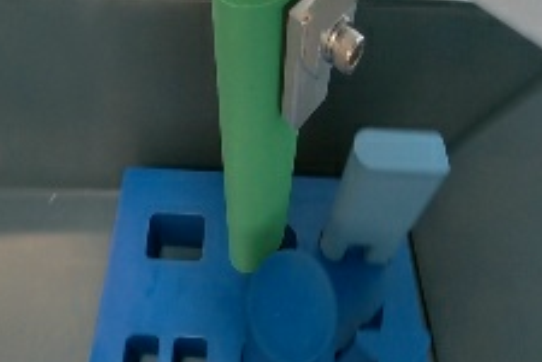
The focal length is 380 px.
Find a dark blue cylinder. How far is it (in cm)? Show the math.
Pixel: (290, 298)
Endpoints: (249, 327), (333, 334)
Apparent size = √((333 − 249)² + (334 − 327)²) = 84 px
True size ≈ 3.7 cm
Distance = focal length × true size / apparent size = 380 × 3.7 / 84 = 16.7 cm
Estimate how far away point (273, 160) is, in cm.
16.5
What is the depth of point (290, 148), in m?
0.169
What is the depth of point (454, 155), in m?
0.339
